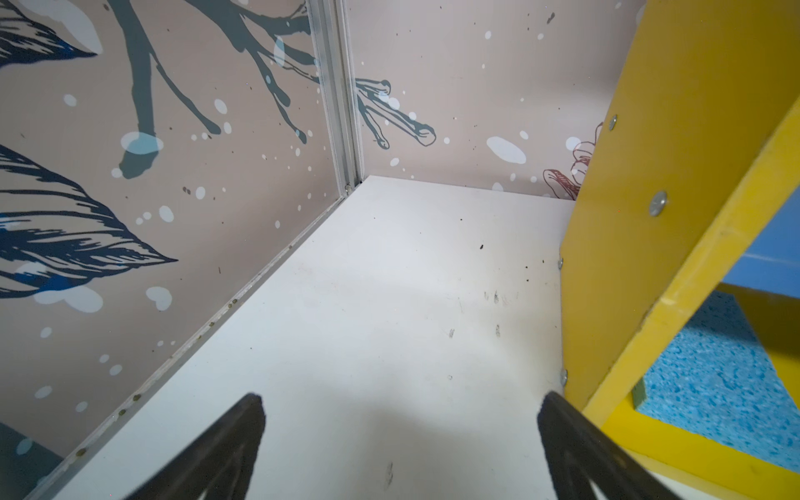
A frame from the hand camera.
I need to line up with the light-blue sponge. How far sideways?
right 192 millimeters

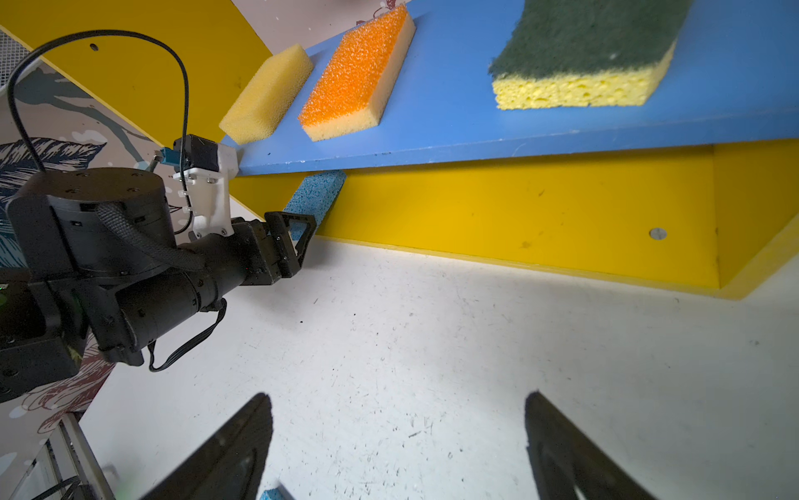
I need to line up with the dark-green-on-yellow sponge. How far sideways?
right 77 millimeters

